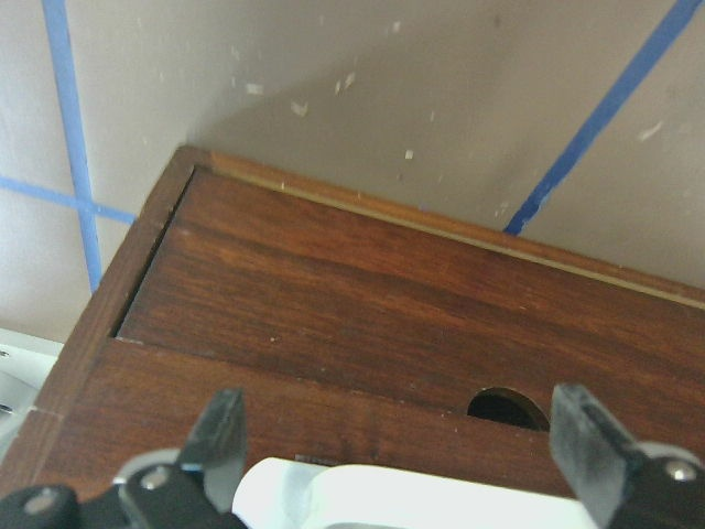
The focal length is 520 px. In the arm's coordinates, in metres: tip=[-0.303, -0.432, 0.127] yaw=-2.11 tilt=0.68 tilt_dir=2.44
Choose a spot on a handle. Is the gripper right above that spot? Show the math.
Handle: at (441, 503)
Where the gripper would land: (422, 131)
Error right in the picture ≈ 0.018 m
Error up in the picture ≈ -0.038 m
Picture right, in the arm's axes = (cos(yaw), sin(yaw)) = (cos(-2.11), sin(-2.11)) = (-0.513, -0.858)
Picture up, in the arm's axes = (-sin(yaw), cos(yaw)) = (0.858, -0.513)
Move = error right × picture right + error up × picture up = 0.018 × (-0.513, -0.858) + (-0.038) × (0.858, -0.513) = (-0.042, 0.004) m
Target = tip + move = (-0.303, -0.432) + (-0.042, 0.004) = (-0.345, -0.428) m
Length of the move = √((-0.042)² + 0.004²) = 0.042 m
Lined up (within 0.02 m)? 0.042 ≥ 0.02, so no
